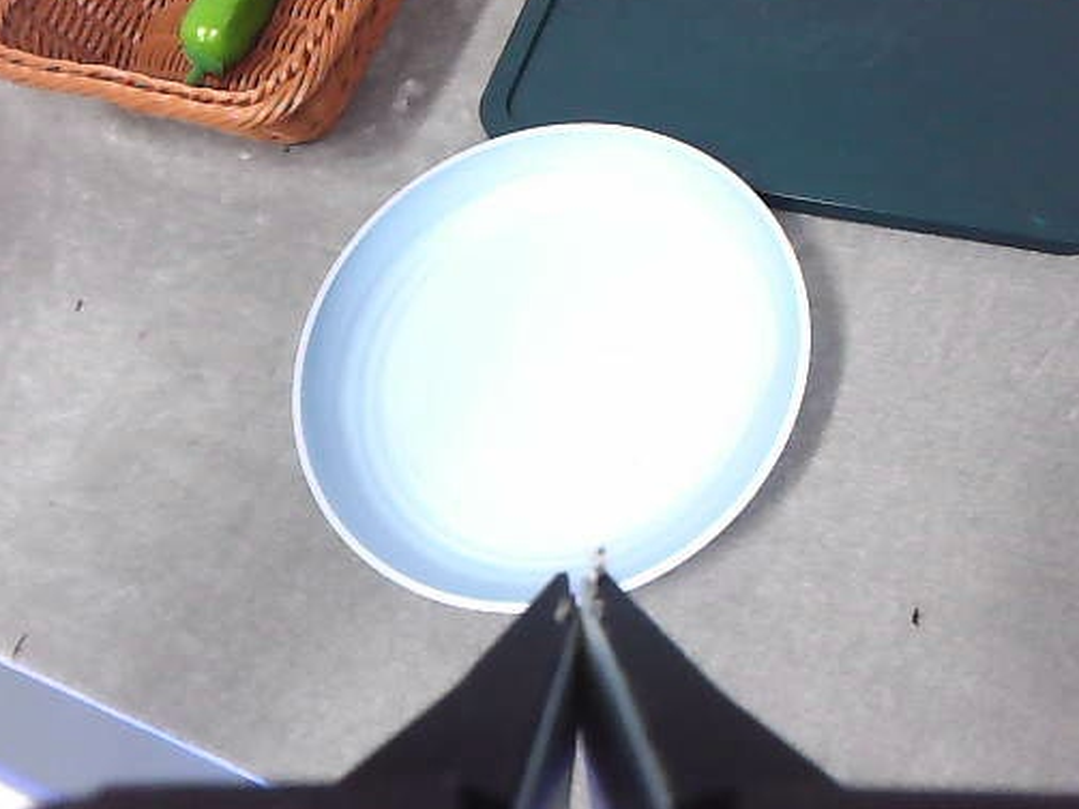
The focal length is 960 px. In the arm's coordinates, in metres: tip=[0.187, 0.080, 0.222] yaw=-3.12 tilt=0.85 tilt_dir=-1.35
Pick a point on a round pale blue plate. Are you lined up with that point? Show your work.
Round pale blue plate: pixel (554, 361)
Spot straight below the gripper: (723, 793)
Gap right in the picture ≈ -0.057 m
Gap up in the picture ≈ 0.159 m
Picture right, in the arm's axes = (cos(yaw), sin(yaw)) = (cos(-3.12), sin(-3.12)) = (-1.000, -0.022)
Picture up, in the arm's axes = (-sin(yaw), cos(yaw)) = (0.022, -1.000)
Move = gap right × picture right + gap up × picture up = -0.057 × (-1.000, -0.022) + 0.159 × (0.022, -1.000) = (0.060, -0.158) m
Target = tip + move = (0.187, 0.080) + (0.060, -0.158) = (0.247, -0.078) m
Distance to move = √(0.060² + (-0.158)²) = 0.169 m
Lined up (within 0.02 m)? 0.169 ≥ 0.02, so no
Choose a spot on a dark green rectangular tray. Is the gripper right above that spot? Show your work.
Dark green rectangular tray: pixel (856, 61)
Spot straight below the gripper: (723, 793)
Gap right in the picture ≈ 0.071 m
Gap up in the picture ≈ 0.276 m
Picture right, in the arm's axes = (cos(yaw), sin(yaw)) = (cos(-3.12), sin(-3.12)) = (-1.000, -0.022)
Picture up, in the arm's axes = (-sin(yaw), cos(yaw)) = (0.022, -1.000)
Move = gap right × picture right + gap up × picture up = 0.071 × (-1.000, -0.022) + 0.276 × (0.022, -1.000) = (-0.065, -0.278) m
Target = tip + move = (0.187, 0.080) + (-0.065, -0.278) = (0.122, -0.198) m
Distance to move = √((-0.065)² + (-0.278)²) = 0.285 m
Lined up (within 0.02 m)? 0.285 ≥ 0.02, so no
